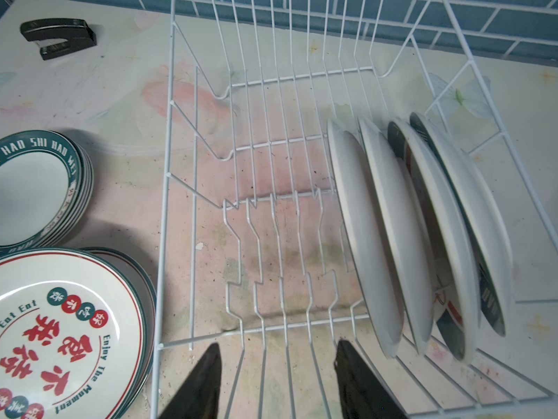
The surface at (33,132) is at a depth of 34.2 cm.
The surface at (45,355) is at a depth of 26.3 cm.
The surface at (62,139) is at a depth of 33.7 cm.
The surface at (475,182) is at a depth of 14.9 cm.
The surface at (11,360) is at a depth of 25.9 cm.
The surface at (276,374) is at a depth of 26.6 cm.
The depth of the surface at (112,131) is 38.9 cm.
